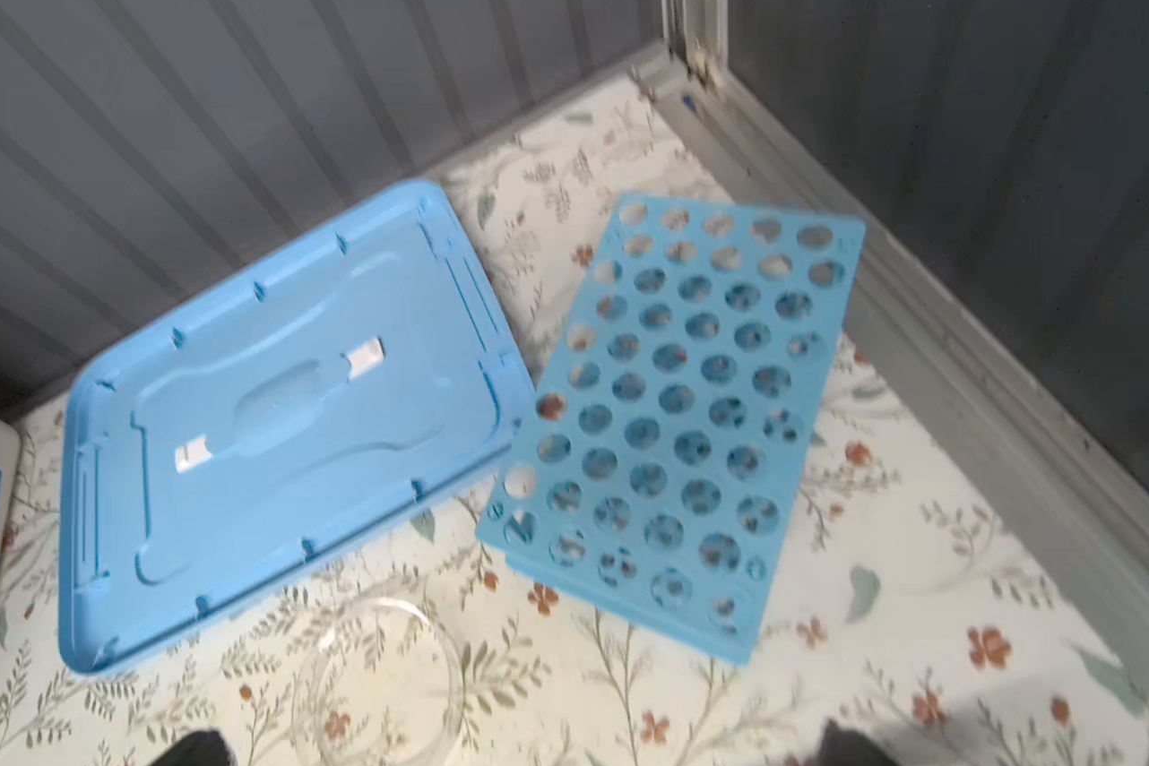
distance from camera to the blue plastic lid seen at column 324, row 396, in m? Format: JSON -> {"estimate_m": 0.415}
The blue plastic lid seen at column 324, row 396 width, in m? Format: JSON -> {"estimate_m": 0.334}
